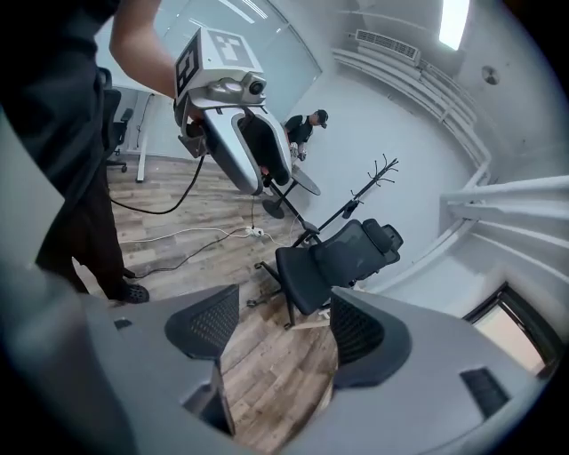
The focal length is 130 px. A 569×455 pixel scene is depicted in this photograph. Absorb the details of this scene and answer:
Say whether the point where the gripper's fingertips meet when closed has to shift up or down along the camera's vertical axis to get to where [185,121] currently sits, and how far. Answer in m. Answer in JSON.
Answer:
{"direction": "up", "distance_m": 0.165}

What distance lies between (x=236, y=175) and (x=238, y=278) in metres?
1.15

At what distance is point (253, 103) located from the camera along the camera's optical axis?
0.13 metres

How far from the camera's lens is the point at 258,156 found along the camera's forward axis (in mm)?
171

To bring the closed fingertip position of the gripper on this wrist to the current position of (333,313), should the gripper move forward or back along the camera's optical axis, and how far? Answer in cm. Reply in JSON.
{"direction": "back", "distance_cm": 2.7}

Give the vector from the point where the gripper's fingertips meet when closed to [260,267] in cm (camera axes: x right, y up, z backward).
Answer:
(-24.3, -38.0, -117.2)

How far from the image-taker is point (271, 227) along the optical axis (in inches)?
72.63

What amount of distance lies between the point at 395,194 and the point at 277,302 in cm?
202.0

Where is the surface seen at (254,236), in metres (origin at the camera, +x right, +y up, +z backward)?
(-0.355, -0.149, -1.532)

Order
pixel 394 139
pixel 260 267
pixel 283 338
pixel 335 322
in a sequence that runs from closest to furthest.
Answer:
pixel 335 322 < pixel 283 338 < pixel 260 267 < pixel 394 139

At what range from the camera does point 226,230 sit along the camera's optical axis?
4.325ft

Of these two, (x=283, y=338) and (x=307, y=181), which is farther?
(x=307, y=181)

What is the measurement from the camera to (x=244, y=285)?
107.0 cm

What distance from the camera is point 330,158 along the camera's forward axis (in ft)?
6.59

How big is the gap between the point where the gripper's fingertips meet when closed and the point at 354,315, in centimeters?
6.4

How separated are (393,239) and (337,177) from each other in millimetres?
1242

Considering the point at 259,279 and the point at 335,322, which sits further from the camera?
the point at 259,279

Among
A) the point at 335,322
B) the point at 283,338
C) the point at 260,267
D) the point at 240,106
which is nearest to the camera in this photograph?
the point at 335,322

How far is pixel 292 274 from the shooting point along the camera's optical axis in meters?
0.88

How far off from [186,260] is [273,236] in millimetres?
1061

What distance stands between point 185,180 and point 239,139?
1.73m

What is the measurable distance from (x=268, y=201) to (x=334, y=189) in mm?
1101

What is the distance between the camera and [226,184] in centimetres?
180.9

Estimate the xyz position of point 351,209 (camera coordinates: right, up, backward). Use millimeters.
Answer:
(875, 194, -1674)

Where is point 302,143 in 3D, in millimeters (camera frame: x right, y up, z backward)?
(251, 1172, -1786)

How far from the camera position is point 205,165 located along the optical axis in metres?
1.76

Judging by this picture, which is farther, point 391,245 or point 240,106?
point 391,245
